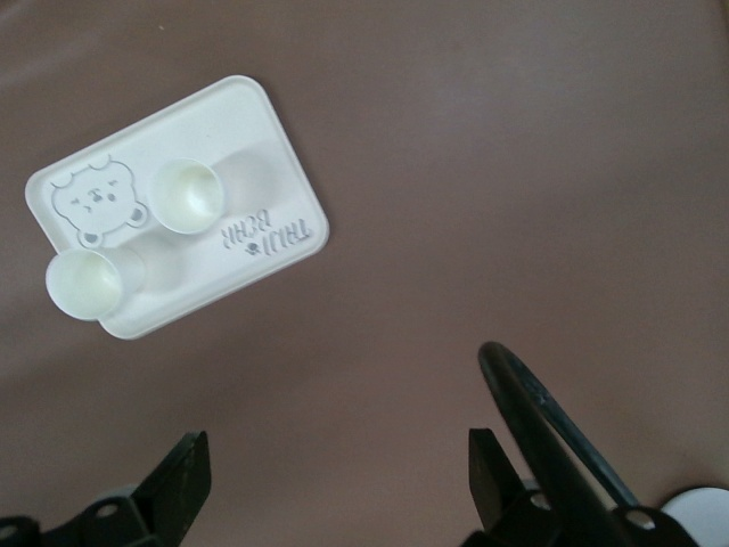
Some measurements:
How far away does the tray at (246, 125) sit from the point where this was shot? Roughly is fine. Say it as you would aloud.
fifty-one centimetres
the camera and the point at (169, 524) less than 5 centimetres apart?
nope
